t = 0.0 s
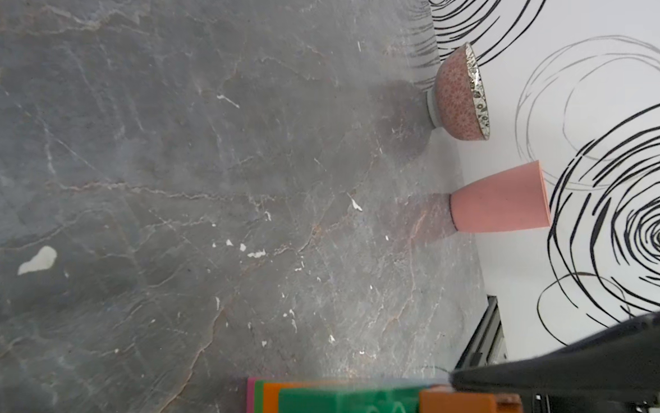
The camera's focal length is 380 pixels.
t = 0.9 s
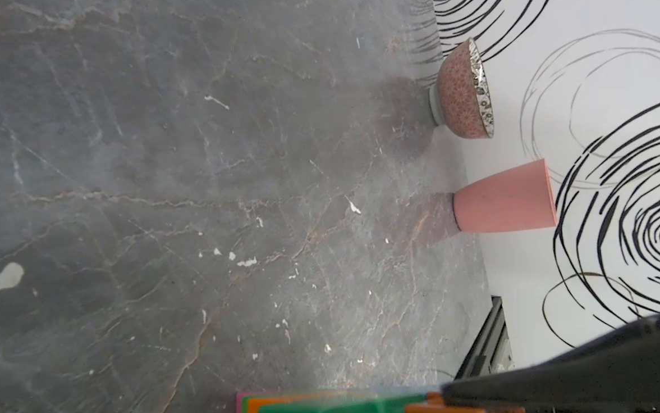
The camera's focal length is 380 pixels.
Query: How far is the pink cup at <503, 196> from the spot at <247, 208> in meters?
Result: 0.398 meters
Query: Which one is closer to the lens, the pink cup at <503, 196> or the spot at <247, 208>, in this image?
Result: the spot at <247, 208>
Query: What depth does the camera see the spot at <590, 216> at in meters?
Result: 0.618 meters
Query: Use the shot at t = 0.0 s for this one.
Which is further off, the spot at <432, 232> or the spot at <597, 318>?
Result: the spot at <597, 318>
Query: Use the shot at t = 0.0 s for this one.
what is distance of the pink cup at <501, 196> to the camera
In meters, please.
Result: 0.505 meters
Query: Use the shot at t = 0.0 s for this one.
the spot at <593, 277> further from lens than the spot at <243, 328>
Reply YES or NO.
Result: YES
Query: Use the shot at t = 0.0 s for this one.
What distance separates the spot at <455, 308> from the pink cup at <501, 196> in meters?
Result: 0.144 meters
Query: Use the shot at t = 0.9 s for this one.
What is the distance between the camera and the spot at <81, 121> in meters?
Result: 0.121 meters
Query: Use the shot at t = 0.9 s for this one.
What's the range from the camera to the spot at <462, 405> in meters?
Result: 0.101 meters
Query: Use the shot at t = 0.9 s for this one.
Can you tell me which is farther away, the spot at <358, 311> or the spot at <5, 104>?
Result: the spot at <358, 311>
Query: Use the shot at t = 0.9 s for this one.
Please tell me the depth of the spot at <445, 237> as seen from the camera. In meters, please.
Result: 0.479 meters
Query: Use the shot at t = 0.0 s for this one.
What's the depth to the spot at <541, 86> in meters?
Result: 0.649 meters
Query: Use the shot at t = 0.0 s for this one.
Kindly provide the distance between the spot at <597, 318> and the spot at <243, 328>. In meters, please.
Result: 0.655 meters
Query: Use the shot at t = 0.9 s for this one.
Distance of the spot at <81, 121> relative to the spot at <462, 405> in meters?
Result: 0.143 meters
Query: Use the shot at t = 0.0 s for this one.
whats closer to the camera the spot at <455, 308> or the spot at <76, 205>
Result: the spot at <76, 205>
